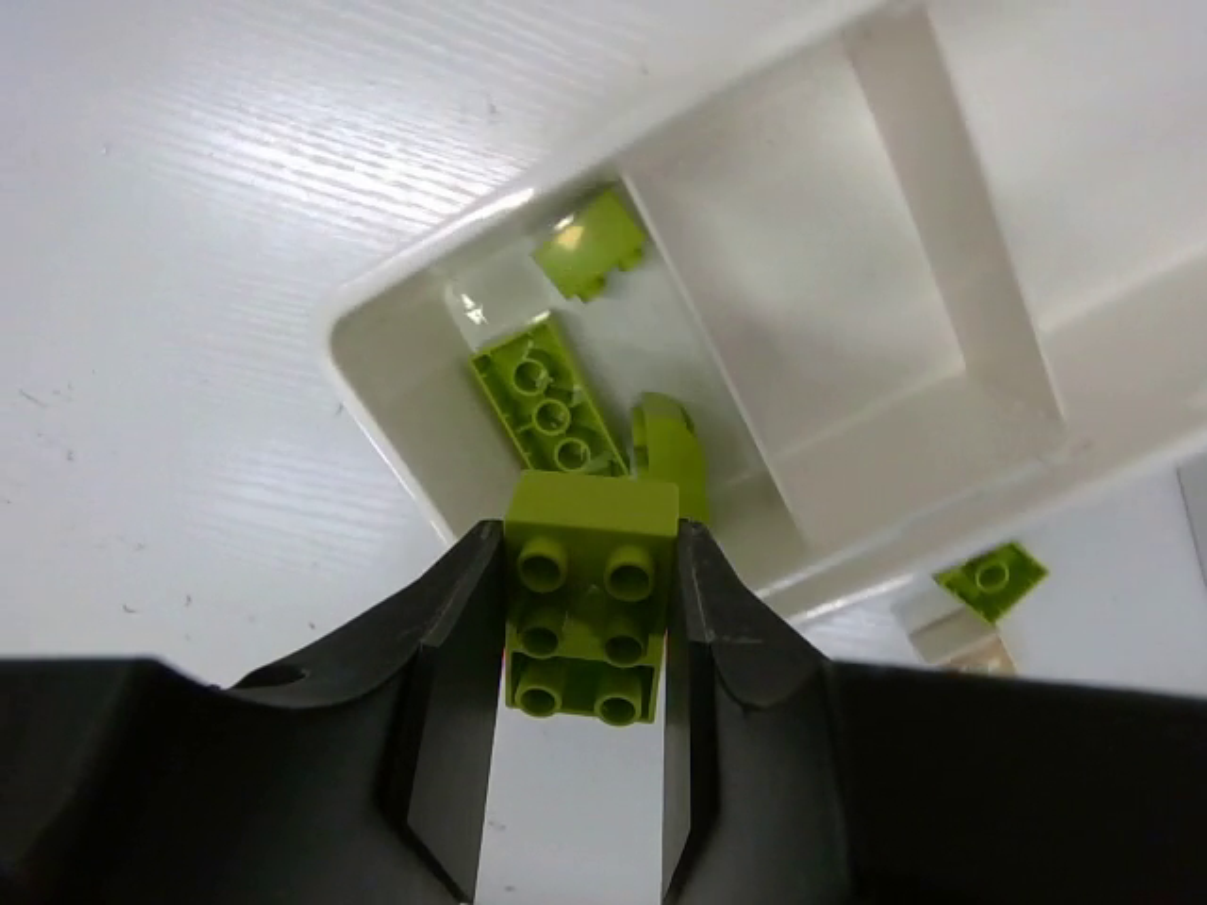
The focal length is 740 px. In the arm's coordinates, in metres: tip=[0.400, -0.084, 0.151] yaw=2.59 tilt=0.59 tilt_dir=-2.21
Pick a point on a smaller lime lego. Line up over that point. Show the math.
Smaller lime lego: at (589, 542)
Spot straight below the gripper: (573, 542)
Offset right in the image ≈ 0.003 m
Offset up in the image ≈ 0.007 m
Image right, in the arm's axes = (cos(yaw), sin(yaw)) = (cos(2.59), sin(2.59)) = (-0.852, 0.524)
Image up, in the arm's axes = (-sin(yaw), cos(yaw)) = (-0.524, -0.852)
Move = offset right × image right + offset up × image up = 0.003 × (-0.852, 0.524) + 0.007 × (-0.524, -0.852) = (-0.006, -0.004) m
Target = tip + move = (0.400, -0.084) + (-0.006, -0.004) = (0.394, -0.088) m
Length of the move = √((-0.006)² + (-0.004)²) = 0.007 m
Lined up before moving (within 0.02 m)? 0.007 < 0.02, so yes
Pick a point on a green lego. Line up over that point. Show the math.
Green lego: at (596, 240)
Spot straight below the gripper: (573, 542)
Offset right in the image ≈ 0.009 m
Offset up in the image ≈ 0.057 m
Image right, in the arm's axes = (cos(yaw), sin(yaw)) = (cos(2.59), sin(2.59)) = (-0.852, 0.524)
Image up, in the arm's axes = (-sin(yaw), cos(yaw)) = (-0.524, -0.852)
Move = offset right × image right + offset up × image up = 0.009 × (-0.852, 0.524) + 0.057 × (-0.524, -0.852) = (-0.038, -0.044) m
Target = tip + move = (0.400, -0.084) + (-0.038, -0.044) = (0.362, -0.128) m
Length of the move = √((-0.038)² + (-0.044)²) = 0.058 m
Lined up before moving (within 0.02 m)? 0.058 ≥ 0.02, so no
